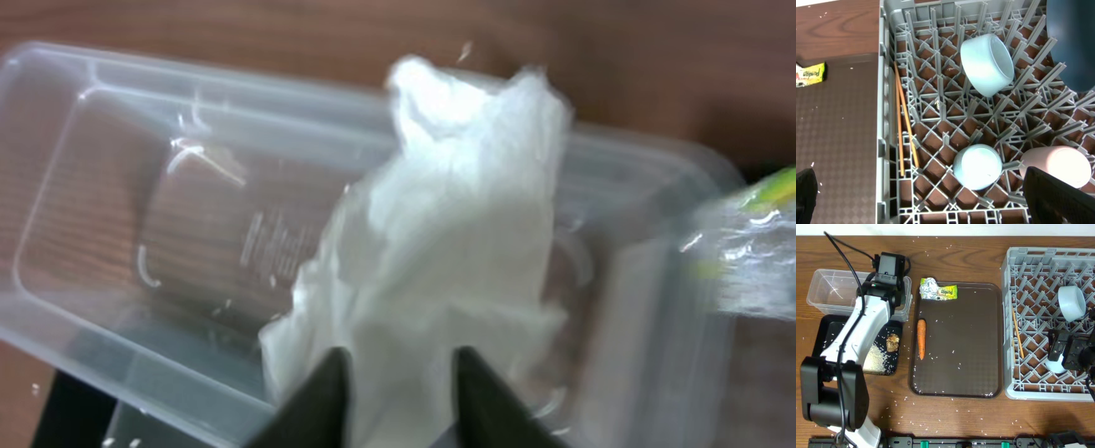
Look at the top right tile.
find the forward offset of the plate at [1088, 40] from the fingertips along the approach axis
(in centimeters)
28.5 cm.

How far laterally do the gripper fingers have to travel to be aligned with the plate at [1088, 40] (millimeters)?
Right by 280 mm.

